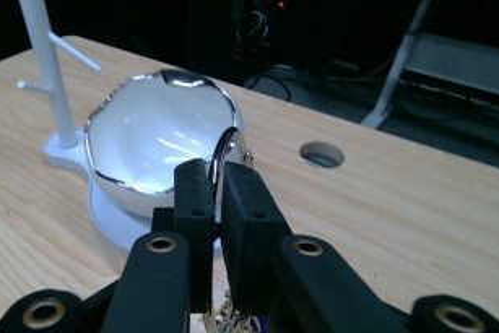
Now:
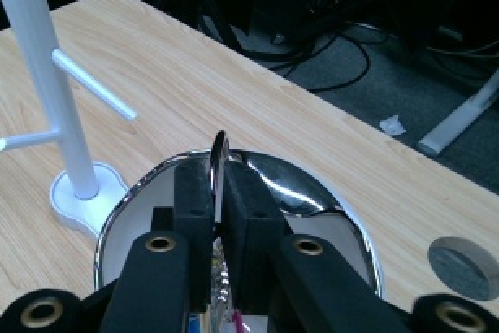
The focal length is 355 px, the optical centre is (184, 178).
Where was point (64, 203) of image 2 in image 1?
[53, 152]
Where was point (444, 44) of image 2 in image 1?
[346, 74]
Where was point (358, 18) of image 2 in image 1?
[275, 61]
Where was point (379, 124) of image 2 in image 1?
hidden
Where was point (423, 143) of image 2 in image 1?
hidden
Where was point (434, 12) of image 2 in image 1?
[328, 47]
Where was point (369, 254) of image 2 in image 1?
[230, 102]
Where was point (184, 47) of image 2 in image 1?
[128, 64]
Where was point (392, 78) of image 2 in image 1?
[310, 104]
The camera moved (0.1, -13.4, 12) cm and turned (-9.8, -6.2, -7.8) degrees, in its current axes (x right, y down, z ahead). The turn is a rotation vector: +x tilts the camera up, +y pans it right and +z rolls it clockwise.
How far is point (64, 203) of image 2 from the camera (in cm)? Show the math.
In image 1: (53, 152)
Lens distortion: small
Without the rotation = (53, 152) rotated by (9.8, 6.2, 7.8) degrees = (101, 76)
Disparity in y = 76 - 203 = -127 px
Pixels from centre = 76 - 178 = -102 px
Depth = (focal length * move down - pixels from centre * move ahead) / disparity = (355 * (-13.4) - (-102) * 12) / (-127) = (-4757 - (-1224)) / (-127) = -3533 / (-127) = 27.8 cm
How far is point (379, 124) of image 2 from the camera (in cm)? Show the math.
In image 1: hidden, so can't triangulate
Depth ≈ 127.3 cm
